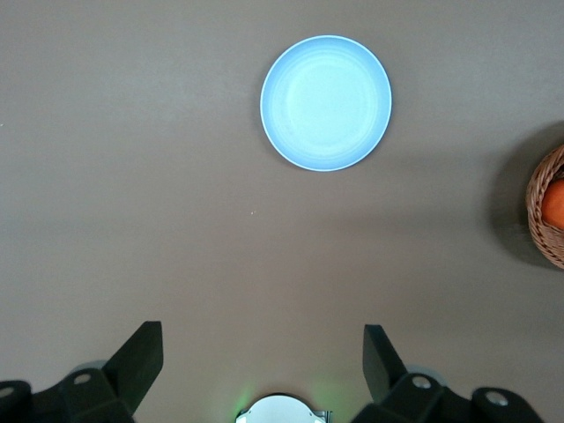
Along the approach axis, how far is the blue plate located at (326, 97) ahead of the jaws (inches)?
About 15.3 inches, forward only.
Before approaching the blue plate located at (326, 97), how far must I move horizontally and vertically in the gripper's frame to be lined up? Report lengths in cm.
You'd move 7.5 centimetres right and 21.3 centimetres up.
